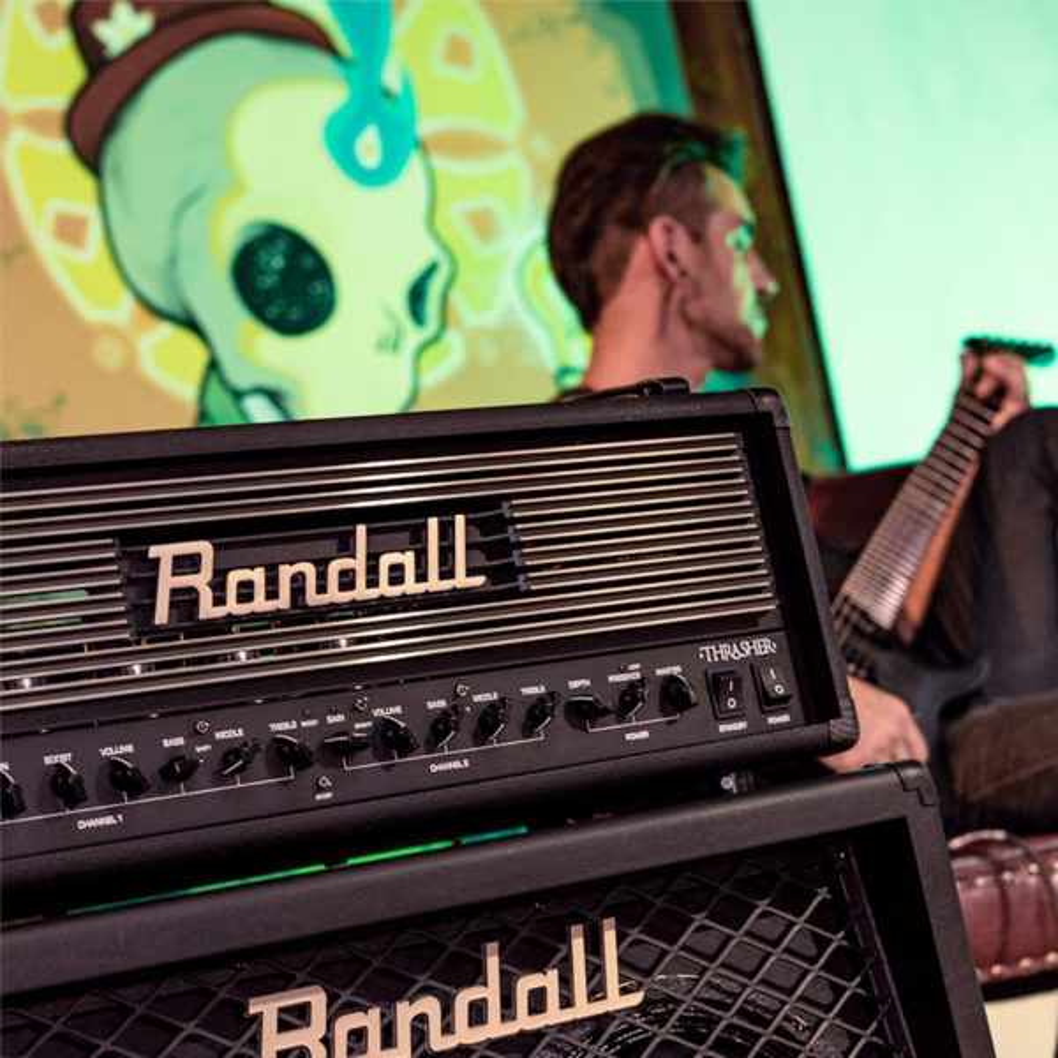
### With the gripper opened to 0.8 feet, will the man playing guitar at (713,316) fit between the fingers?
no

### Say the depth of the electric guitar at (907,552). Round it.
roughly 7 feet

